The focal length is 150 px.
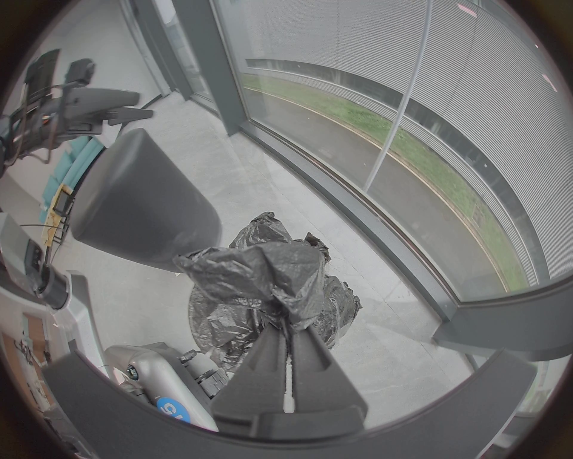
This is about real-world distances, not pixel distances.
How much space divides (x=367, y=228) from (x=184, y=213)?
0.573m

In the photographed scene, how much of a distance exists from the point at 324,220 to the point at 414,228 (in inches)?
12.30

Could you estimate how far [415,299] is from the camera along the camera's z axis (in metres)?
0.415

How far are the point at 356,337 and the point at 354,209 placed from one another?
43.5 cm

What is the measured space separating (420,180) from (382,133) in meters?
0.156

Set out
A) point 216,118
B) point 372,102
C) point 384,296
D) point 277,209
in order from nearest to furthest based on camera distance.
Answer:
point 372,102
point 384,296
point 277,209
point 216,118

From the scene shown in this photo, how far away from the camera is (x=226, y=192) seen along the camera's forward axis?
666 millimetres

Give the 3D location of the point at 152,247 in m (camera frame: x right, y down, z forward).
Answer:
(-0.327, 0.041, 0.312)

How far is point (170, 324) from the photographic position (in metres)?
0.484

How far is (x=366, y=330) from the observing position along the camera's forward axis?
1.348 feet

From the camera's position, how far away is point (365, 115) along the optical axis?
31.9 centimetres

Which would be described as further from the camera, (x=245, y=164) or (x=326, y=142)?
(x=245, y=164)

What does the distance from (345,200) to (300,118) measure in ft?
1.194

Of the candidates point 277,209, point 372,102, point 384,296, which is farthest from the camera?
point 277,209

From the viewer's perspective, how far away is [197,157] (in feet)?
2.611

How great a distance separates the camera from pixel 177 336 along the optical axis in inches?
18.26

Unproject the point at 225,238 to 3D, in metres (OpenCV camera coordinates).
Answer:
(-0.231, 0.031, 0.583)

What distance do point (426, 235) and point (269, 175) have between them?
0.644m

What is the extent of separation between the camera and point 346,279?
480 mm

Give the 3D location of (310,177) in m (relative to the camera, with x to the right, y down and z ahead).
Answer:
(0.103, -0.213, 0.601)

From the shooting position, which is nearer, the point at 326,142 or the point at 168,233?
the point at 168,233

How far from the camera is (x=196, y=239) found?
43.1 cm
